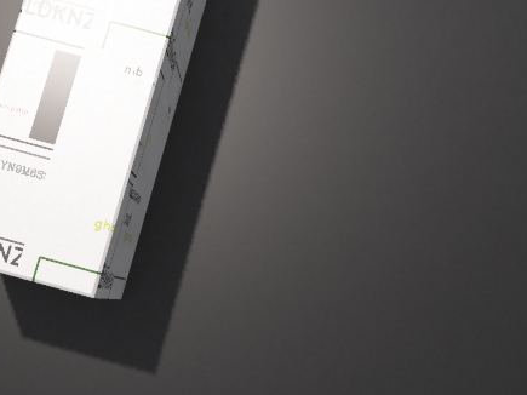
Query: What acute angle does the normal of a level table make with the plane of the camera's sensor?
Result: 83 deg
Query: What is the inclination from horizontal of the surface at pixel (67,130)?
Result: 0 deg
